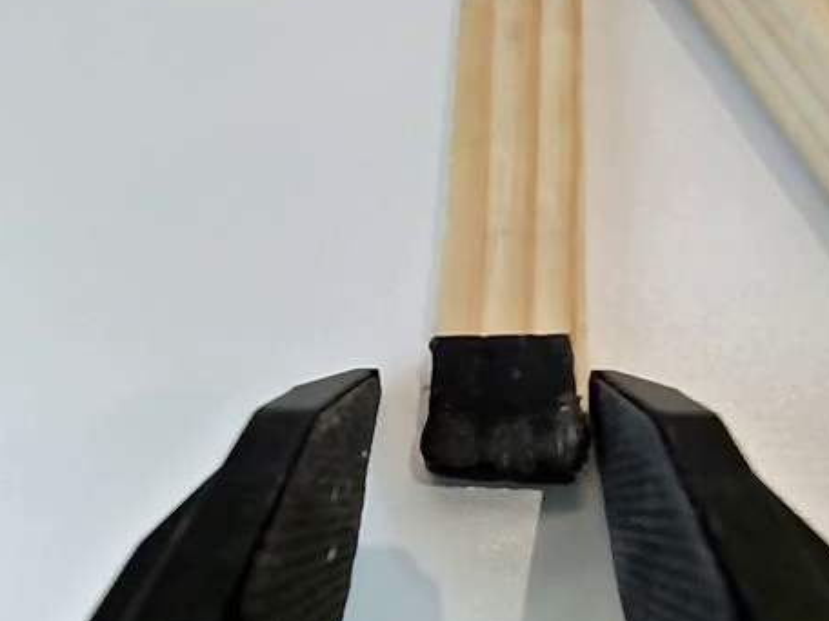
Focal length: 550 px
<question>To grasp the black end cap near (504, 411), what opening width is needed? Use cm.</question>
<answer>Roughly 2.6 centimeters.</answer>
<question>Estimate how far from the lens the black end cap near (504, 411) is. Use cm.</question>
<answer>9.3 centimeters.</answer>
